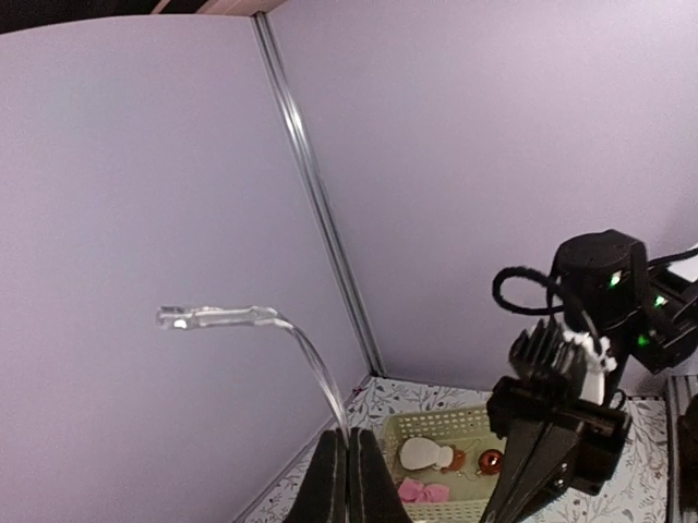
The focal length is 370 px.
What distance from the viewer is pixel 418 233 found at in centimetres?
75.7

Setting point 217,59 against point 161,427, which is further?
point 217,59

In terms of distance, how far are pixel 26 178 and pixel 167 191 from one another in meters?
0.24

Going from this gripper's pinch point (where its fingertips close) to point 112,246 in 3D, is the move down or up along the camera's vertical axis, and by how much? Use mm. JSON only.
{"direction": "up", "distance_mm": 67}

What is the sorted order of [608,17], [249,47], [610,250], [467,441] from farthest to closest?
[249,47] > [467,441] > [608,17] > [610,250]

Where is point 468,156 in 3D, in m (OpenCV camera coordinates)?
(0.222, -0.181, 0.631)

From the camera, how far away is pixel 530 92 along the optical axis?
1.710ft

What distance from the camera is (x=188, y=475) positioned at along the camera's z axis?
54.4 cm

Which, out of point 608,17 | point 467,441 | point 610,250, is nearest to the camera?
point 610,250

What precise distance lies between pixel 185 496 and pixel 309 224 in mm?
622

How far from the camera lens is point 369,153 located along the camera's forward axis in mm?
740

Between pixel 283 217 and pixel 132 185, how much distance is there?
0.33 meters

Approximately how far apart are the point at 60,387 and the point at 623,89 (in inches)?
37.78

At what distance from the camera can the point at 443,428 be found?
641 mm

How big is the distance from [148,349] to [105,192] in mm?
256

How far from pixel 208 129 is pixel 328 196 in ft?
1.04

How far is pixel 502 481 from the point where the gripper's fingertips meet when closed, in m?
0.15

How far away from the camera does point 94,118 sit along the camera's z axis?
46.0 centimetres

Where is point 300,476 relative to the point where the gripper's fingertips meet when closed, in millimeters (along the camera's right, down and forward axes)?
(-93, 402, 578)

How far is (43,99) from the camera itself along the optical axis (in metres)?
0.39

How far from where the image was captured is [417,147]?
679mm

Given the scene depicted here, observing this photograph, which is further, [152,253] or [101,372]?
[152,253]

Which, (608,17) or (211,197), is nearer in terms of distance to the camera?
(608,17)

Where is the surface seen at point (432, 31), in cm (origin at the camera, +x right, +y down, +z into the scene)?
(15.3, -39.9, 56.4)

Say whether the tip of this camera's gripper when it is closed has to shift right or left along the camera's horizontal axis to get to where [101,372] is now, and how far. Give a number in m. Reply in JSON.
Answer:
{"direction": "left", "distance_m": 0.367}

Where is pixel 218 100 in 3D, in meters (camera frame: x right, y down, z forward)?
(-0.247, -0.303, 0.652)

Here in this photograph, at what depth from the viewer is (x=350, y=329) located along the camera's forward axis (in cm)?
93.3
